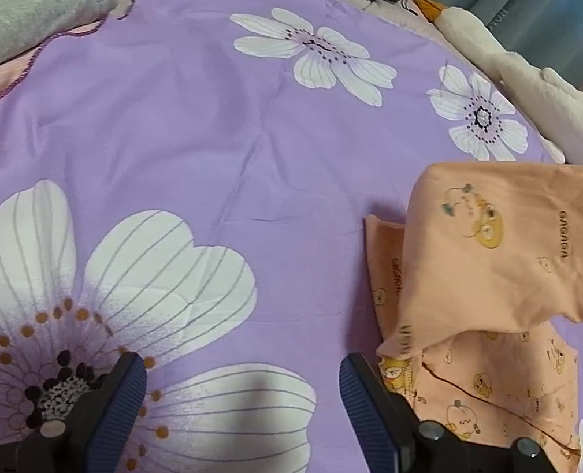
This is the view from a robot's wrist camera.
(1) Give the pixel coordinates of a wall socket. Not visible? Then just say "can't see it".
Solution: can't see it
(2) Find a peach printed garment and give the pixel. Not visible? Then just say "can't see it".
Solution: (518, 261)
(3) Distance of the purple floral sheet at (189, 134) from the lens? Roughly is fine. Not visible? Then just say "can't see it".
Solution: ~24 cm
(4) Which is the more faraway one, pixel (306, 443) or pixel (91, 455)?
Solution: Pixel (306, 443)
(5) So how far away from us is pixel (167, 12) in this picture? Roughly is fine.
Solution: ~34 cm
